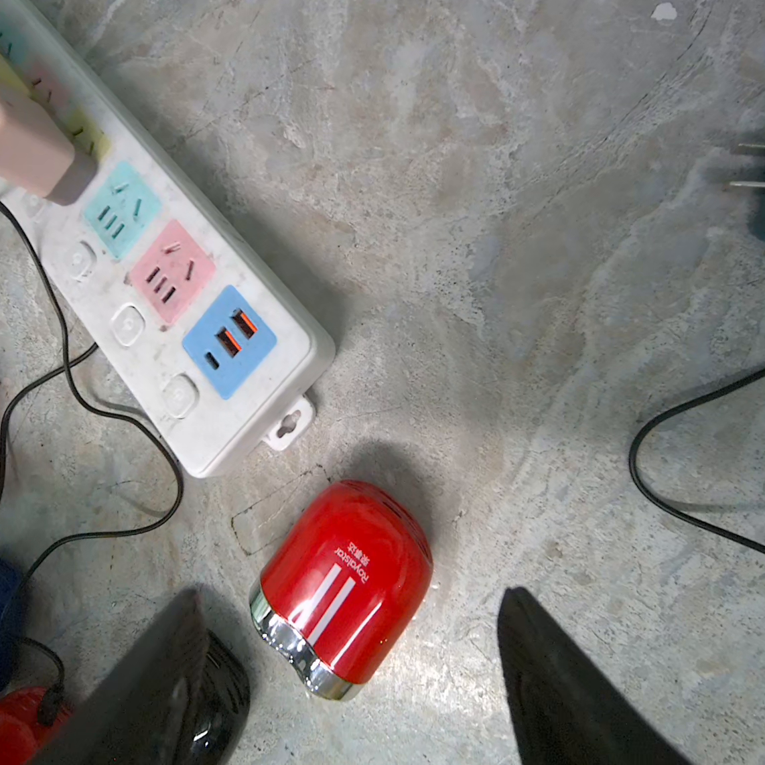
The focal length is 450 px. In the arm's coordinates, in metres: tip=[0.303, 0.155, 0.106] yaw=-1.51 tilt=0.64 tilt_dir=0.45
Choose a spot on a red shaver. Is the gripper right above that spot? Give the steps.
Red shaver: at (343, 585)
Going straight down, the gripper lands at: (402, 528)
Gap right in the picture ≈ -0.021 m
Gap up in the picture ≈ -0.019 m
Picture right, in the arm's axes = (cos(yaw), sin(yaw)) = (cos(-1.51), sin(-1.51)) = (0.061, -0.998)
Picture up, in the arm's axes = (-sin(yaw), cos(yaw)) = (0.998, 0.061)
Move = gap right · picture right + gap up · picture up = -0.021 · (0.061, -0.998) + (-0.019) · (0.998, 0.061) = (-0.020, 0.020) m
Target = tip + move = (0.303, 0.155) + (-0.020, 0.020) = (0.283, 0.175) m
Distance to move = √((-0.020)² + 0.020²) = 0.028 m
Lined up (within 0.02 m)? 0.028 ≥ 0.02, so no
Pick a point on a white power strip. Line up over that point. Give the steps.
White power strip: at (218, 350)
Going straight down, the gripper lands at: (402, 528)
Gap right in the picture ≈ -0.076 m
Gap up in the picture ≈ 0.065 m
Picture right, in the arm's axes = (cos(yaw), sin(yaw)) = (cos(-1.51), sin(-1.51)) = (0.061, -0.998)
Picture up, in the arm's axes = (-sin(yaw), cos(yaw)) = (0.998, 0.061)
Move = gap right · picture right + gap up · picture up = -0.076 · (0.061, -0.998) + 0.065 · (0.998, 0.061) = (0.060, 0.080) m
Target = tip + move = (0.303, 0.155) + (0.060, 0.080) = (0.363, 0.235) m
Distance to move = √(0.060² + 0.080²) = 0.100 m
Lined up before moving (within 0.02 m)? 0.100 ≥ 0.02, so no
